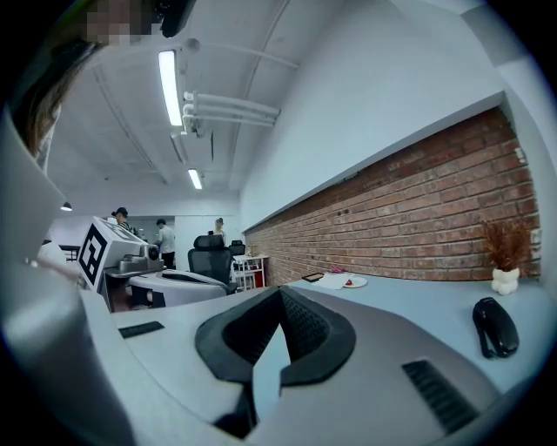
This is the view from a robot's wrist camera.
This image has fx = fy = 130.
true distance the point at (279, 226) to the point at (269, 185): 0.64 m
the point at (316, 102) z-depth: 0.91 m
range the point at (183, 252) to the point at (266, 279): 3.49 m
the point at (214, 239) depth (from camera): 1.38 m
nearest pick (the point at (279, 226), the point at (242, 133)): the point at (279, 226)
